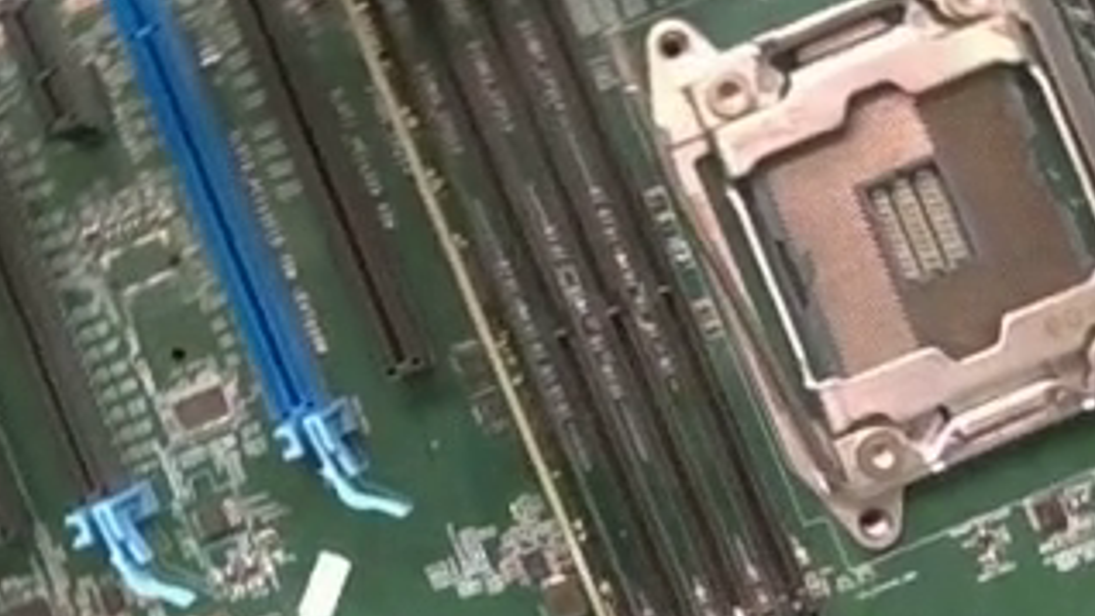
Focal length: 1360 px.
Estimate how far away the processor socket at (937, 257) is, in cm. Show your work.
Real size ≈ 8.4 cm
Opposite edges: (835, 7), (1012, 441)
Size in the image = √((1012 − 835)² + (441 − 7)²) = 469 px
Depth = focal length × real size / size in the image = 1360 × 8.4 / 469 = 24.4 cm
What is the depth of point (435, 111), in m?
0.252
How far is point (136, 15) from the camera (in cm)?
24.7
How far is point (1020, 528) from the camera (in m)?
0.248
